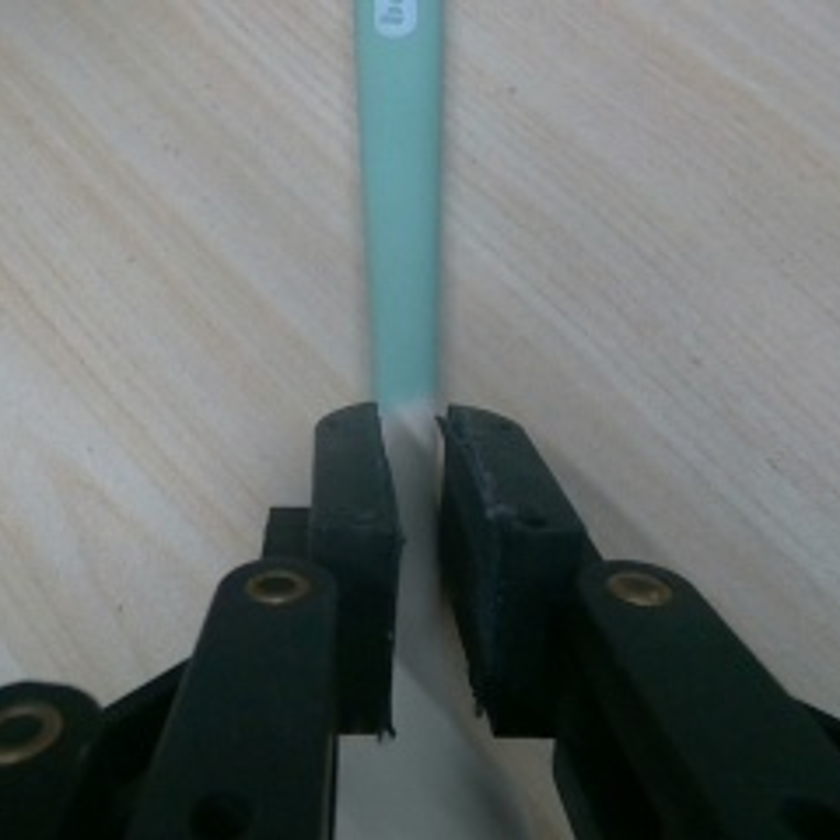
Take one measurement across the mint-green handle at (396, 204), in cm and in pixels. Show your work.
Real size ~ 1.1 cm
Edge pixels: (365, 204), (439, 204)
Size in the image = 439 - 365 = 74 px
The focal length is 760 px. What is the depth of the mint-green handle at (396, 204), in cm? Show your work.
Distance from the camera = focal length * real size / size in the image = 760 * 1.1 / 74 = 11.3 cm
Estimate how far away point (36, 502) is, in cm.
12.0
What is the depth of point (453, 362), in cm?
11.0
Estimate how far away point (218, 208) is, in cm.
12.9
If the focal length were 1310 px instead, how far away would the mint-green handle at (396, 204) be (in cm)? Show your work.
Distance from the camera = focal length * real size / size in the image = 1310 * 1.1 / 74 = 19.5 cm
